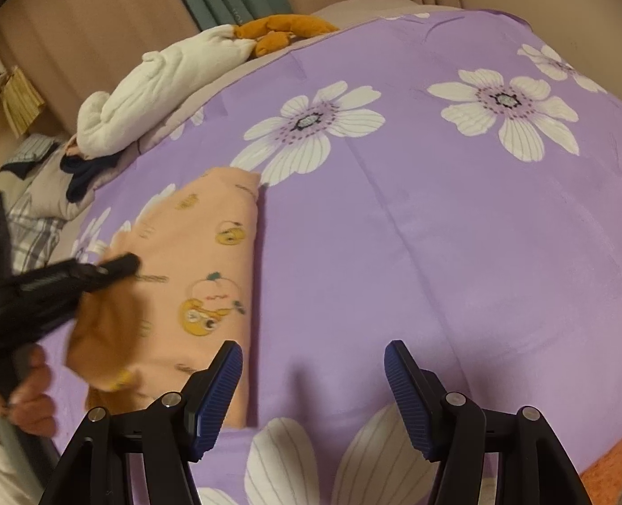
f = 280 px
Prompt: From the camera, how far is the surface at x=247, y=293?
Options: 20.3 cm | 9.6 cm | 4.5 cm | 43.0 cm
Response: 20.3 cm

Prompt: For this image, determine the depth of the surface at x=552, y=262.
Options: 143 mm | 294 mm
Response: 143 mm

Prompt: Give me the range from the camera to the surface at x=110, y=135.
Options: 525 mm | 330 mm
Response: 525 mm

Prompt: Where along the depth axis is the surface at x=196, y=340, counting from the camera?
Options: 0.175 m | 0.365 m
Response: 0.175 m

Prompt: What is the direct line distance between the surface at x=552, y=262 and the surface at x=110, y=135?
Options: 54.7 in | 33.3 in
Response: 33.3 in

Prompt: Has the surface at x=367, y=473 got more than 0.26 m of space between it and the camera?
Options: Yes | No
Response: No

